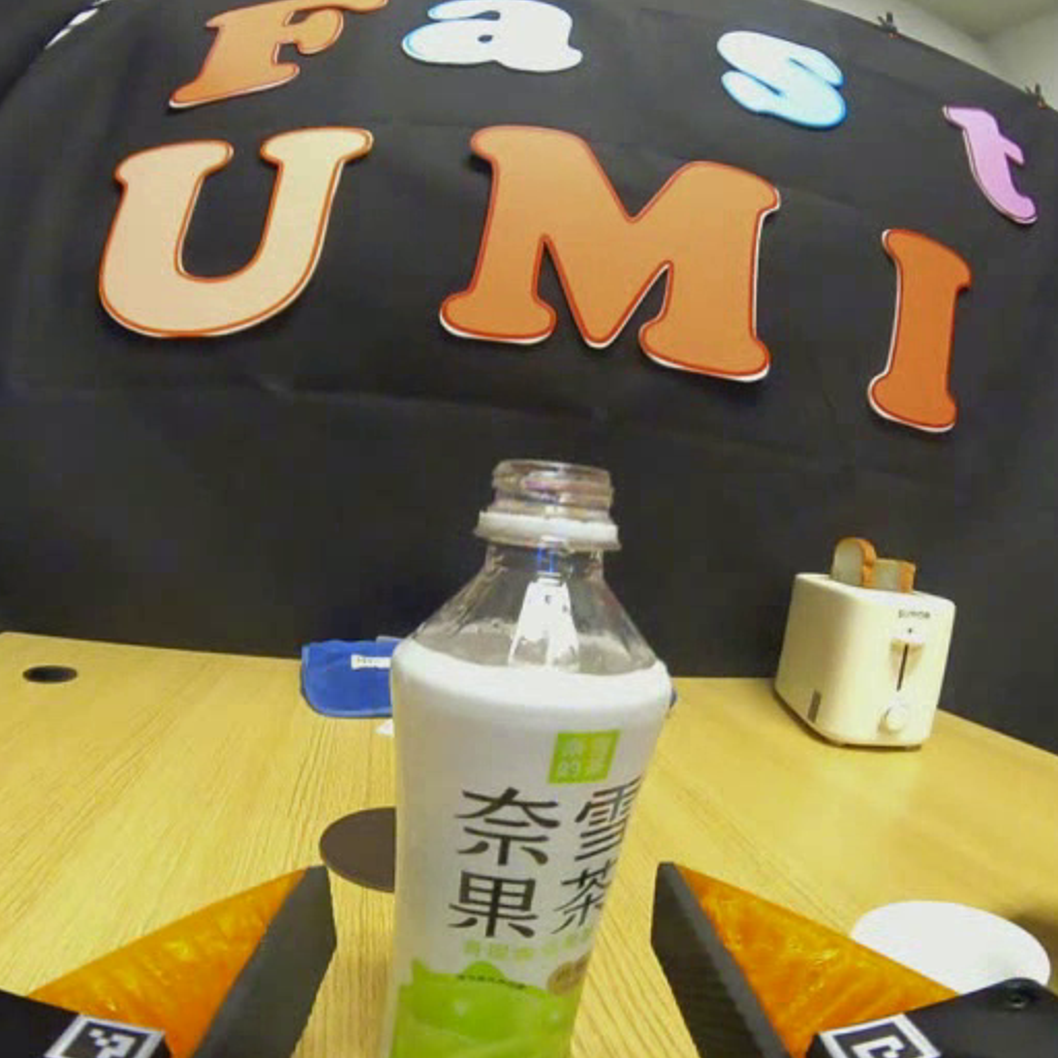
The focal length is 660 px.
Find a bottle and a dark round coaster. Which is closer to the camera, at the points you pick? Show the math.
Bottle: pixel (534, 689), depth ≈ 11.5 cm
Dark round coaster: pixel (358, 844), depth ≈ 36.1 cm
Compare the depths: 11.5 < 36.1
Closer: bottle
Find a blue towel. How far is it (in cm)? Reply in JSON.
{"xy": [339, 664], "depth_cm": 65.9}
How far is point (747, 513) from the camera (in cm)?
73.4
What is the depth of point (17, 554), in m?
0.666
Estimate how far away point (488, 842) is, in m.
0.121
